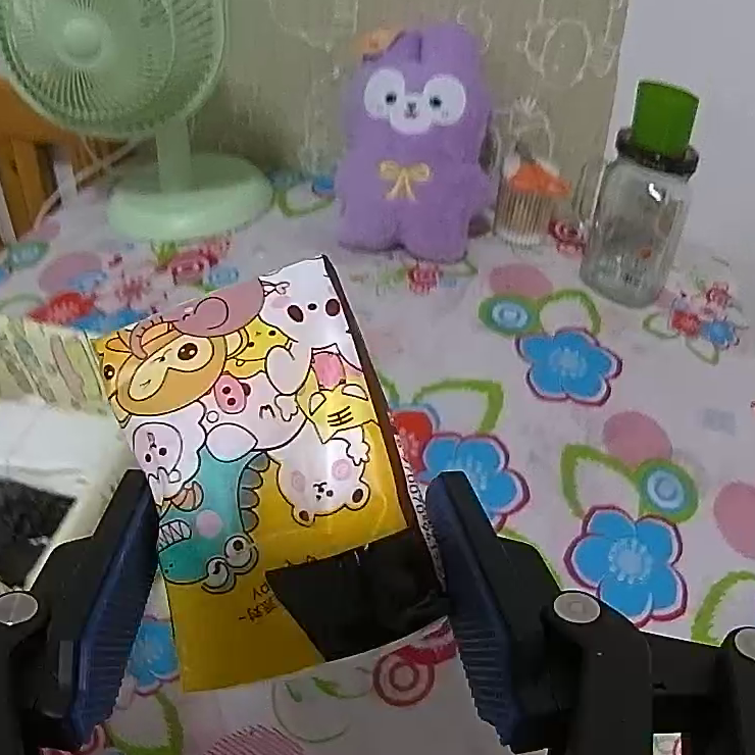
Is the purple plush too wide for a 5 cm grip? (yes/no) Yes.
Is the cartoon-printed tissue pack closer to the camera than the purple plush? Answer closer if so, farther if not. closer
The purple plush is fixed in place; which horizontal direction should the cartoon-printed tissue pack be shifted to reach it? right
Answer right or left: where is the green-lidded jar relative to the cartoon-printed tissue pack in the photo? right
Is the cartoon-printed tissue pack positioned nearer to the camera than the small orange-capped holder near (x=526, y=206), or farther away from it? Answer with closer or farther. closer
